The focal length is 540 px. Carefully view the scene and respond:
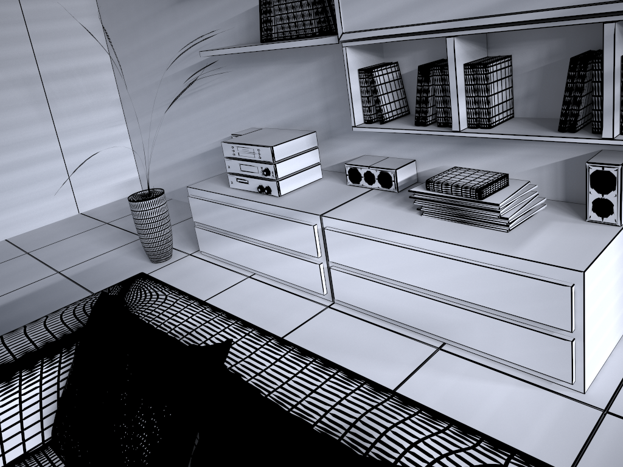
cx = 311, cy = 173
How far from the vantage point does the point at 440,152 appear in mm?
2550

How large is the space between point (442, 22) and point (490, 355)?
49.0 inches

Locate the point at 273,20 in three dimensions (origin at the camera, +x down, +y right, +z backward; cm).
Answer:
(-80, -20, -279)

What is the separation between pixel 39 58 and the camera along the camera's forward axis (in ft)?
14.0

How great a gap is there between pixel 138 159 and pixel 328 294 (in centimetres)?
290

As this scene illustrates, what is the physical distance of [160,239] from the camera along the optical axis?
128 inches

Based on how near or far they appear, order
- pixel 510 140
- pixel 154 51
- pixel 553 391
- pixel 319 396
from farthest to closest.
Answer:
pixel 154 51 > pixel 510 140 > pixel 553 391 > pixel 319 396

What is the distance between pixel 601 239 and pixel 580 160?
39 centimetres

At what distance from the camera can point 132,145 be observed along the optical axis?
4.86 m

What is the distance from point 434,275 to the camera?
80.6 inches

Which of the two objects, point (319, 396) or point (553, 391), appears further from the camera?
point (553, 391)

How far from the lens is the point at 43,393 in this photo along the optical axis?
1.48 m

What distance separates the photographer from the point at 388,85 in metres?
2.49

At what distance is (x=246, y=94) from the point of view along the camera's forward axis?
347 cm

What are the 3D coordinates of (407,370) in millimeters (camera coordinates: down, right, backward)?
(739, 361, -2021)

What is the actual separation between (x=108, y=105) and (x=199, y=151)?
3.89 ft

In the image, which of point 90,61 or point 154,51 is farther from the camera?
point 90,61

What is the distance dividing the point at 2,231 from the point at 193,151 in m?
1.62

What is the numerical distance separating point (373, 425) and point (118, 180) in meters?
4.25

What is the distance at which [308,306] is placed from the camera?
2573mm

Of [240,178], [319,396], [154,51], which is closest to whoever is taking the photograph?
[319,396]

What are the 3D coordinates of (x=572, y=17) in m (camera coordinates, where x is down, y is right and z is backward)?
(-0.52, 0.87, -1.80)

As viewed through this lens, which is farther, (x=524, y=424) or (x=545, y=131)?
(x=545, y=131)
